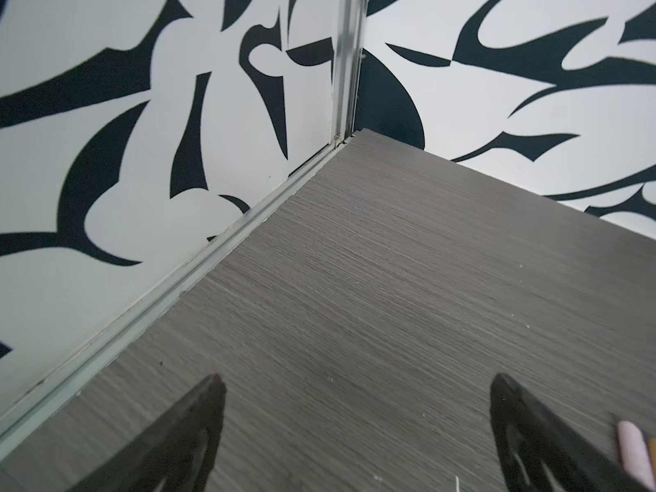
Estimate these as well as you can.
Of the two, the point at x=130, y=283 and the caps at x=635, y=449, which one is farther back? The point at x=130, y=283
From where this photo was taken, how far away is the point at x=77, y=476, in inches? Approx. 7.0 inches
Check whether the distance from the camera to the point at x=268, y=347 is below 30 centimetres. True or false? True
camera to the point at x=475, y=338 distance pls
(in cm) Approx. 23.7 centimetres
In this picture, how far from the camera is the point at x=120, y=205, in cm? Approx. 25.4 centimetres
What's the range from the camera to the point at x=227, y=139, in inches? Approx. 12.5 inches
